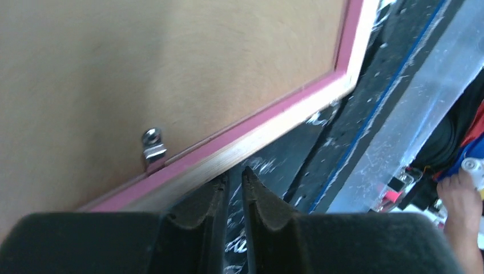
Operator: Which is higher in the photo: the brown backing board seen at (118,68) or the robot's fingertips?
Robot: the brown backing board seen at (118,68)
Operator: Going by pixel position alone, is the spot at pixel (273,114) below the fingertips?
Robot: no
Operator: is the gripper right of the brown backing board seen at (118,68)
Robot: yes
